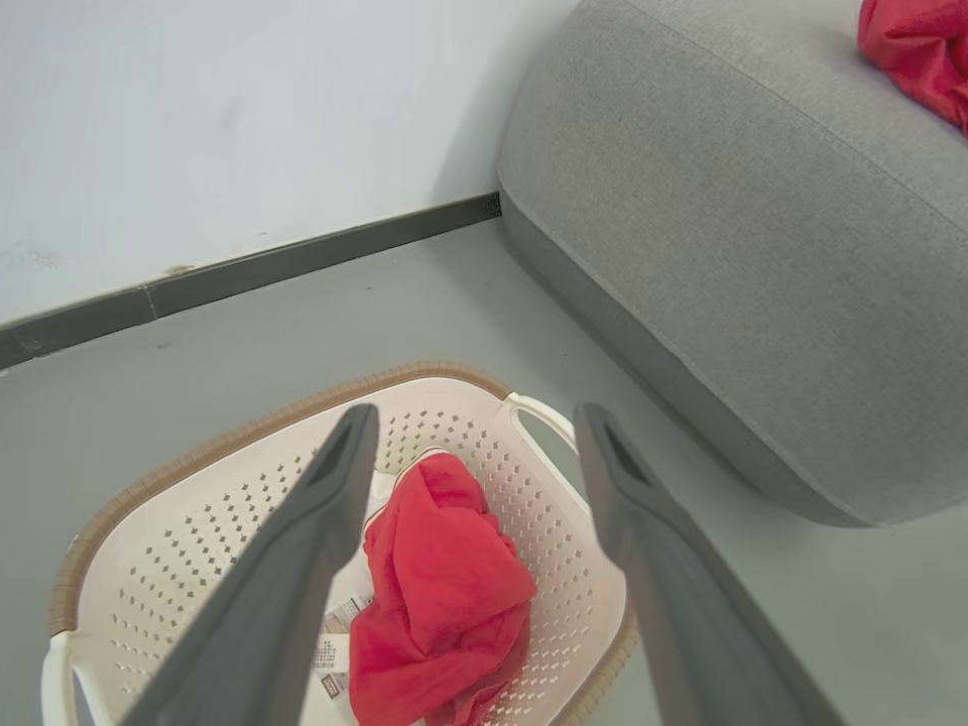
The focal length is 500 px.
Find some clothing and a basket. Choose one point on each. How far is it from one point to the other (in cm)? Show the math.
Clothing: at (437, 594), depth ≈ 30.1 cm
Basket: at (174, 534), depth ≈ 27.9 cm
Offset across the image ≈ 15.5 cm
Depth offset = 30.1 - 27.9 = 2.2 cm
Distance = √(offset across the image² + depth offset²) = √(15.5² + 2.2²) = 15.7 cm
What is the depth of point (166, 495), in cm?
25.5
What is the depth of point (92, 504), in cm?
36.0
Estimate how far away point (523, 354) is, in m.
0.573
